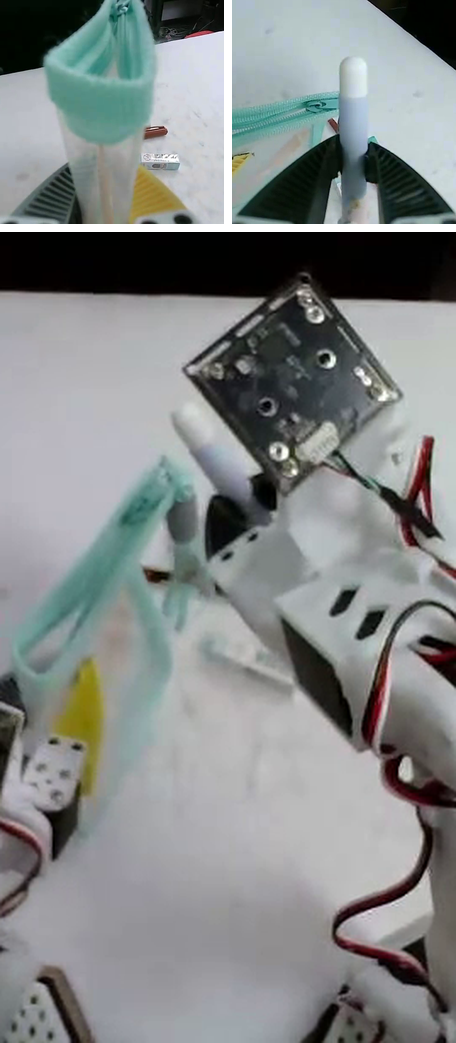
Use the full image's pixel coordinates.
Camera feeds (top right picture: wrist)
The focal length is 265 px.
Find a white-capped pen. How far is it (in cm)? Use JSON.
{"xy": [353, 110], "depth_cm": 12.7}
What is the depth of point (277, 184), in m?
0.10
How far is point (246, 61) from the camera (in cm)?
40.8
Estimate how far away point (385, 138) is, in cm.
41.0
